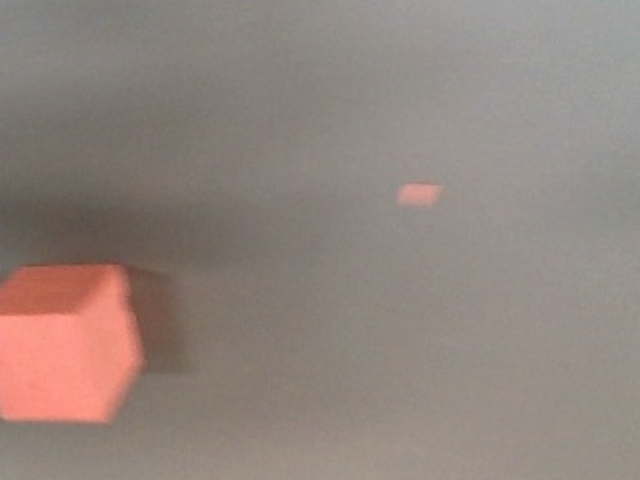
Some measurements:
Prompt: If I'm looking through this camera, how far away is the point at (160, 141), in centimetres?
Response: 37.7 cm

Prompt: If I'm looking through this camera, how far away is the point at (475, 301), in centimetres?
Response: 39.9 cm

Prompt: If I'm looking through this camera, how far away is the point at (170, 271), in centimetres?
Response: 40.4 cm

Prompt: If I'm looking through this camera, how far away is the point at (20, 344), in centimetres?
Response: 35.6 cm

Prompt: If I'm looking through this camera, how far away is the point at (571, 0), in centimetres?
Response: 33.8 cm

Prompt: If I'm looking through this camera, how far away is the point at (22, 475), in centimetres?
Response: 46.7 cm

